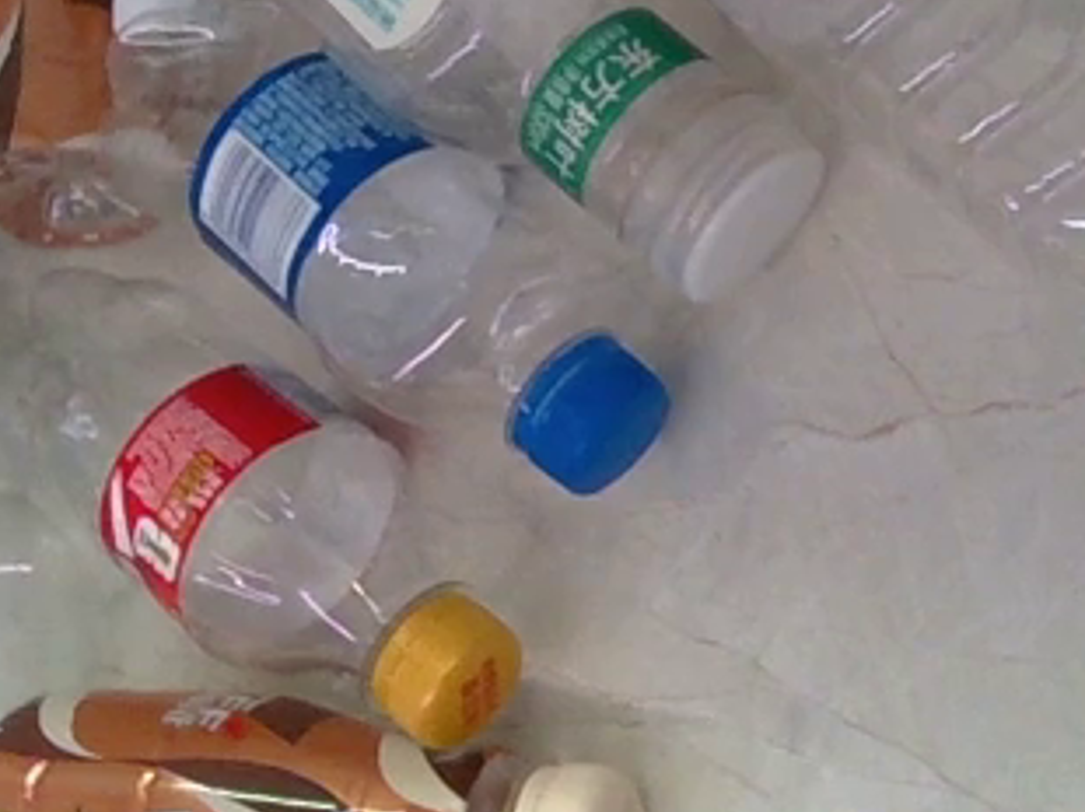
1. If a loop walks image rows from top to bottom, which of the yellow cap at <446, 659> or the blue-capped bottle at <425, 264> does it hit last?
The yellow cap
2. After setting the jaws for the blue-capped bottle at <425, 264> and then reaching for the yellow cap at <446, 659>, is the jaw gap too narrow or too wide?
Too wide
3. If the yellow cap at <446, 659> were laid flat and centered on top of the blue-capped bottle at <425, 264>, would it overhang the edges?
No
